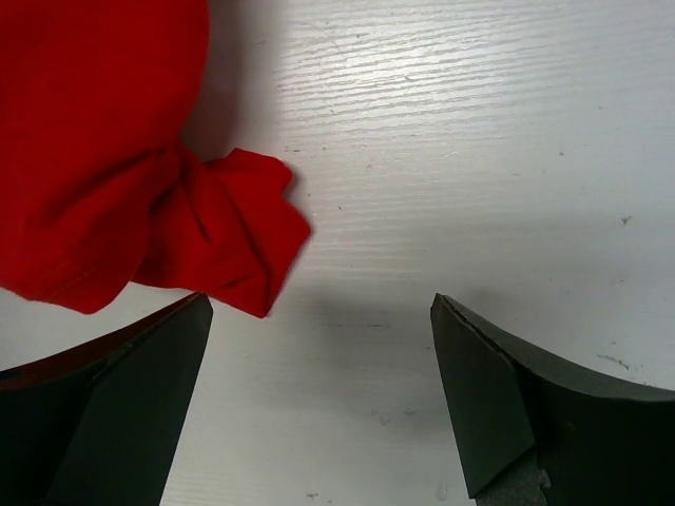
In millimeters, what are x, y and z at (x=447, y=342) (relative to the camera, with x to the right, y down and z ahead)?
(35, 26, 131)

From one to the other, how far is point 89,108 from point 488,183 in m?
0.164

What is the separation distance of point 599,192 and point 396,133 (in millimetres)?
93

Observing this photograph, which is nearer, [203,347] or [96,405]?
[96,405]

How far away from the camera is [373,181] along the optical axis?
0.198 meters

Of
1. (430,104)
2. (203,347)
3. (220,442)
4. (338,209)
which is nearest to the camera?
(203,347)

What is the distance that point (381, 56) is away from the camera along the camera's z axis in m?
0.185

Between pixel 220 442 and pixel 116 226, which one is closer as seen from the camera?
pixel 116 226

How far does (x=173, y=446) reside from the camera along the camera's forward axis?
11.8 cm

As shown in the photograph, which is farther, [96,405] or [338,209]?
[338,209]

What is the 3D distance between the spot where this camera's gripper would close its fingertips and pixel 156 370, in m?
0.060

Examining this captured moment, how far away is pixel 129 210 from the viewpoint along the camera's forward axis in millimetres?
167

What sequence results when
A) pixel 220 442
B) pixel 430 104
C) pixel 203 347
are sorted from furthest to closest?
pixel 220 442
pixel 430 104
pixel 203 347

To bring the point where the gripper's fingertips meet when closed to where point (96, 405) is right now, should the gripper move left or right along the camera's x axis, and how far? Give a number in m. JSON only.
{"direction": "left", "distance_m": 0.041}

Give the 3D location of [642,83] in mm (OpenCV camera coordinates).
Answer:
(124, -71, 166)

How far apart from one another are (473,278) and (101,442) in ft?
0.540

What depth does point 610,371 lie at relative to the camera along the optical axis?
0.641 ft

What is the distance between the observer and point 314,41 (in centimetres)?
18.9

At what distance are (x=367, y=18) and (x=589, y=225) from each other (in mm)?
135

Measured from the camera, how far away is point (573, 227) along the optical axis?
0.604 ft

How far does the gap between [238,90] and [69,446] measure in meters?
0.174

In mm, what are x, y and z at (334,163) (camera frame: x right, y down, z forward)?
(-1, -46, 200)

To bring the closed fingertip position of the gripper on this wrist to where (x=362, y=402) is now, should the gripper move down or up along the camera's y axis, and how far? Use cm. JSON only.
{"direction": "down", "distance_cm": 6.2}

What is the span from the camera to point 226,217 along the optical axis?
0.199m

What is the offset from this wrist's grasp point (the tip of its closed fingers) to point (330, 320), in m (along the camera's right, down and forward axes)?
(0.002, 0.016, 0.071)

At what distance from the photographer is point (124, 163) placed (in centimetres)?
16.1

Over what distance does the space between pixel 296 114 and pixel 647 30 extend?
0.148 metres
